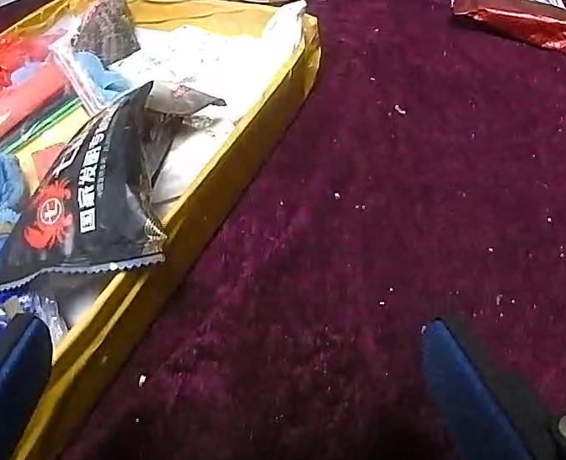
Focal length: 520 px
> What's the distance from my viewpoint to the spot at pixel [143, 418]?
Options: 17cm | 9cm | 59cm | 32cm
17cm
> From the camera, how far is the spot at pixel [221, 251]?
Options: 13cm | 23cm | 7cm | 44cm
23cm
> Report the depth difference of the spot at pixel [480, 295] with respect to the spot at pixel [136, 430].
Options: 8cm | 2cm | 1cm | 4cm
4cm
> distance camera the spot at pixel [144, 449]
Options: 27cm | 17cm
17cm
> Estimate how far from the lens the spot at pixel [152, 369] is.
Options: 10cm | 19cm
19cm
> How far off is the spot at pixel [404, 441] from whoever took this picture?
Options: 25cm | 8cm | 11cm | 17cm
17cm
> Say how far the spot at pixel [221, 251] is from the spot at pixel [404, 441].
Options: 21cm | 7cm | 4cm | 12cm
12cm
